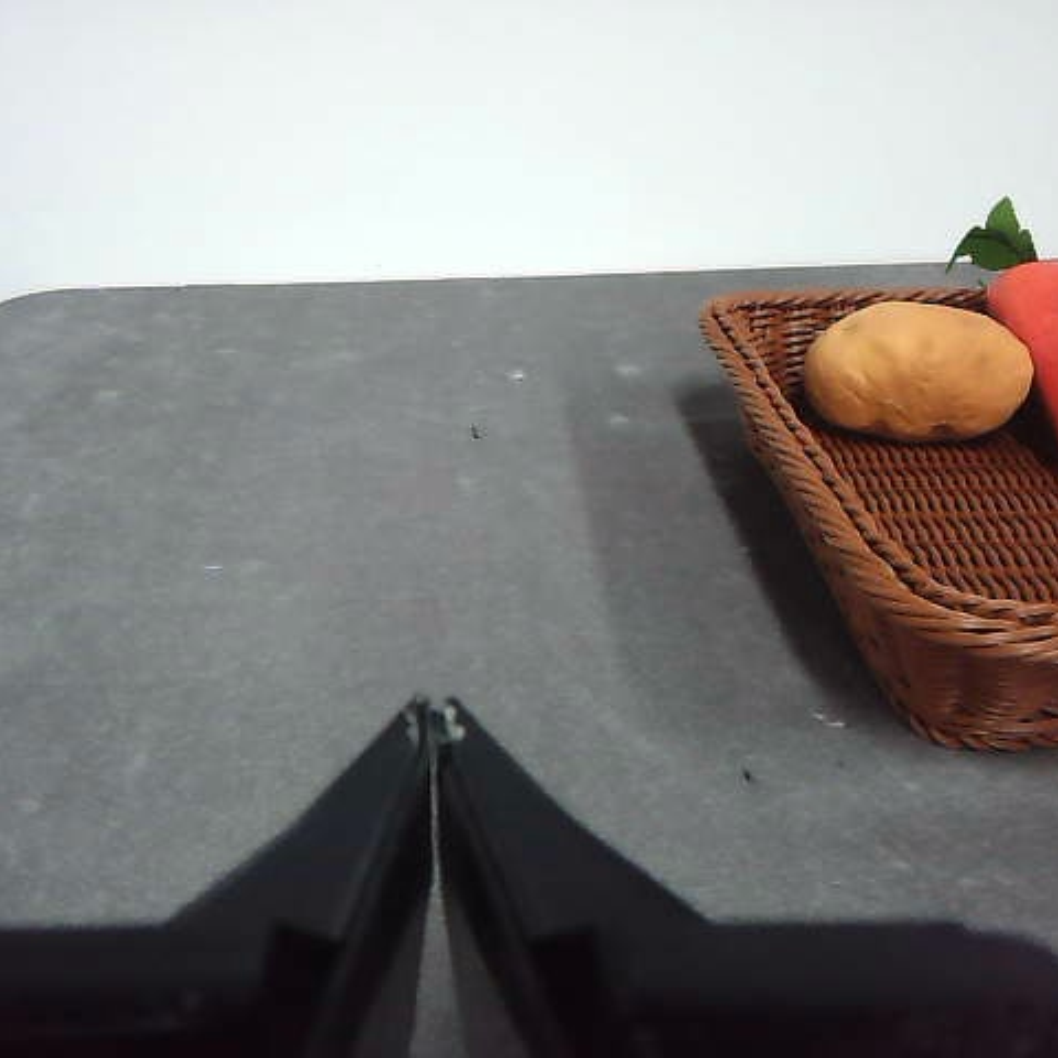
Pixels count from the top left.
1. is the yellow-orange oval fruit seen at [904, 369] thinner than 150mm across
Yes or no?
Yes
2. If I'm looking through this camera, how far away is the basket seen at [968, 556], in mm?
378mm
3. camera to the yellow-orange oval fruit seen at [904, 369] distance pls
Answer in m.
0.43m
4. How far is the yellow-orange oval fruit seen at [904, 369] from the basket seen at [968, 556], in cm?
9cm
